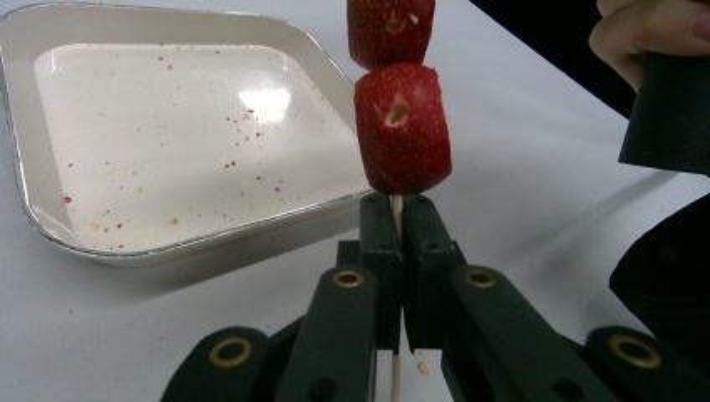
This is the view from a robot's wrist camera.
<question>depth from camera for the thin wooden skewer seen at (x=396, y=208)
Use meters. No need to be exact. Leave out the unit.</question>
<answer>0.09</answer>
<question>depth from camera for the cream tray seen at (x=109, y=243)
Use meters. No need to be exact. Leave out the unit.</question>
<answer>0.12</answer>
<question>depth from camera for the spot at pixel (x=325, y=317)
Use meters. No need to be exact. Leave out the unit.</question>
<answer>0.06</answer>
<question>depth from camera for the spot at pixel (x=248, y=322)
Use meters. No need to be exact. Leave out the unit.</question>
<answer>0.12</answer>
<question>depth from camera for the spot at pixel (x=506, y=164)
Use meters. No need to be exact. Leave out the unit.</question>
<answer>0.24</answer>
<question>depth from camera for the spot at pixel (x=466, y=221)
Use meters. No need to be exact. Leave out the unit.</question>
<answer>0.19</answer>
